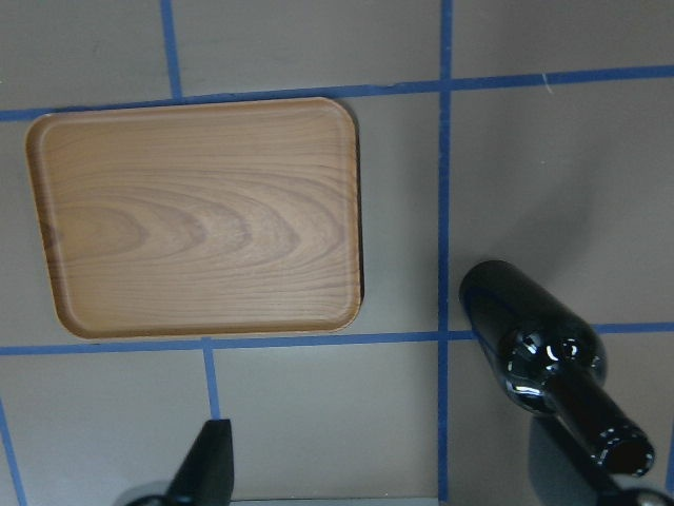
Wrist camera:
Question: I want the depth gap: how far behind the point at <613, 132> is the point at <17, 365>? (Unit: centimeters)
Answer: around 8.6 cm

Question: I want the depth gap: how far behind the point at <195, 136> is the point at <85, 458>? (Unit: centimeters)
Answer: around 9.5 cm

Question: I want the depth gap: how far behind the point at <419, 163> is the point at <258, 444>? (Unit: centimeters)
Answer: around 8.1 cm

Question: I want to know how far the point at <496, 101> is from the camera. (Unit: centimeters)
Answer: around 43.5 cm

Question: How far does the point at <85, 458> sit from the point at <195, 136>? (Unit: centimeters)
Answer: around 38.3 cm

